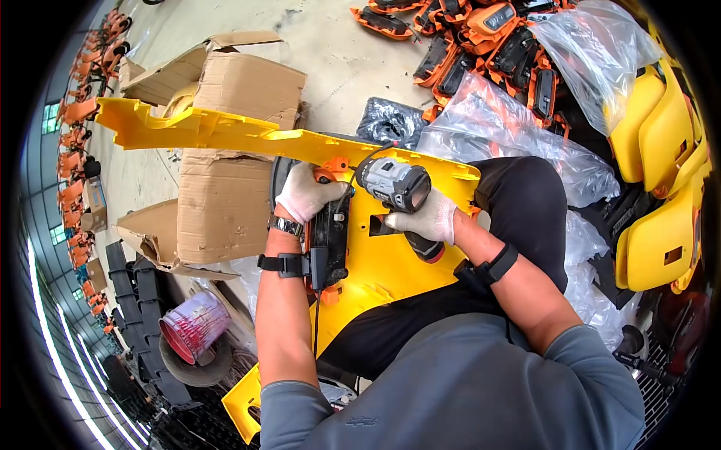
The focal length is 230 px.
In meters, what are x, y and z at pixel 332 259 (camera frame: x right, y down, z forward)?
(-0.059, 0.052, 0.391)

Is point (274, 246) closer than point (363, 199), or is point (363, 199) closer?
point (274, 246)

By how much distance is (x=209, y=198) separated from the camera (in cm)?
41.4

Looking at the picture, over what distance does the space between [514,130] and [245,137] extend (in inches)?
27.40

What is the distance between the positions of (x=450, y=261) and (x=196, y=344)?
45.87 inches

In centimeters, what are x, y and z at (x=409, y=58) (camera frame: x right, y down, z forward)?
(15.2, -60.3, 64.1)

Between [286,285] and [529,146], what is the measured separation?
748 mm

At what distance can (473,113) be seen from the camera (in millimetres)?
572

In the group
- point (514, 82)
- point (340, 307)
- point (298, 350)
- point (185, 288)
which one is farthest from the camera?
point (185, 288)

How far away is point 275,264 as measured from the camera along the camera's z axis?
31.9cm

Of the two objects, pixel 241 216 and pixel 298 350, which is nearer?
pixel 298 350

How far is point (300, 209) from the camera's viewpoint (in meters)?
0.333

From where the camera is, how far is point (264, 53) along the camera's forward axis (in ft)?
2.317

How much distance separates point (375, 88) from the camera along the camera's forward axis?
2.314ft

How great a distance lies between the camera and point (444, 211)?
31.2 cm

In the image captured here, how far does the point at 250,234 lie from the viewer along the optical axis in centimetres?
53.8

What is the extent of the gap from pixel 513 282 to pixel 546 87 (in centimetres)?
66.1

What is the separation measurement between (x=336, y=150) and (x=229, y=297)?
1.166m

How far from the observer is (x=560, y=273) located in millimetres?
289

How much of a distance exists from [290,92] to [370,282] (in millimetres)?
489

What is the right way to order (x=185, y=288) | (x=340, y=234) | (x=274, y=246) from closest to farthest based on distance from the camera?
(x=274, y=246) → (x=340, y=234) → (x=185, y=288)

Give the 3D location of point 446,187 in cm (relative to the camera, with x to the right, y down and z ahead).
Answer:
(18.4, -9.5, 50.3)

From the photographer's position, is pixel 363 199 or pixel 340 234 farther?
pixel 363 199
